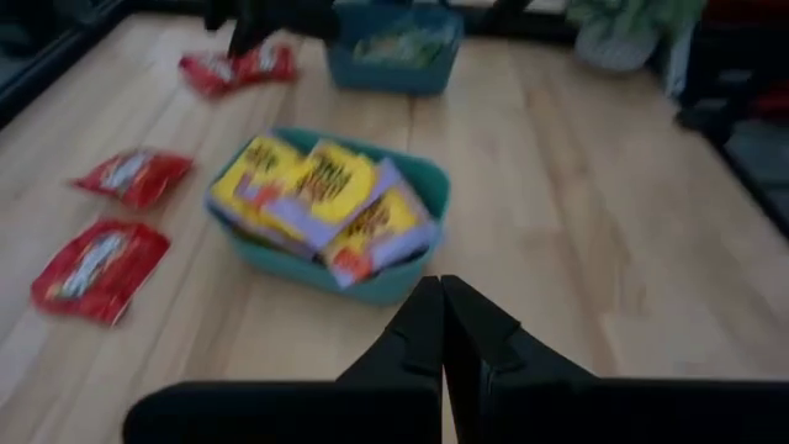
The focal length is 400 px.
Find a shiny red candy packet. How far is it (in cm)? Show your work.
Pixel: (89, 281)
Edge pixels: (67, 314), (129, 223)
Span in pixels = sqrt((129 - 67)^2 + (314 - 223)^2) = 110 px
True span ≈ 7.5 cm
Depth = focal length * true span / span in pixels = 400 * 7.5 / 110 = 27.3 cm
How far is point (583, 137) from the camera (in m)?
0.429
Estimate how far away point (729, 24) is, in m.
0.588
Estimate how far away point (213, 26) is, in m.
0.384
